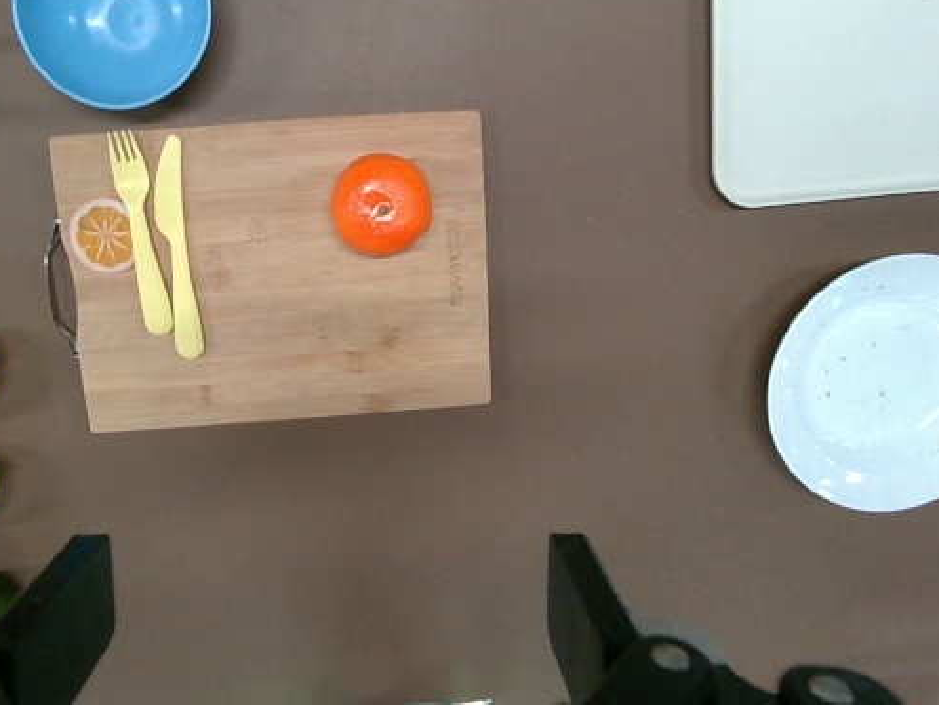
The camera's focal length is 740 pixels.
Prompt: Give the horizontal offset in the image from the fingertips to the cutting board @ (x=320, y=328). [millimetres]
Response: Left: 37 mm.

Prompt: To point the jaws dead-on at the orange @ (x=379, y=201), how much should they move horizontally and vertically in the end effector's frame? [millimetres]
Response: Right: 10 mm, then up: 80 mm.

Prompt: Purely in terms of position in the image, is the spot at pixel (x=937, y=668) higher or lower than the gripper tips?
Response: Lower.

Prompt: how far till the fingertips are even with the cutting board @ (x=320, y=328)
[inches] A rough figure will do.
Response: 17 in.

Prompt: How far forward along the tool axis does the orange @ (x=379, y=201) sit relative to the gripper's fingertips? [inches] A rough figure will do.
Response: 14 in.

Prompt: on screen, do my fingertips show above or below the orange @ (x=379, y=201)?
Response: Below.

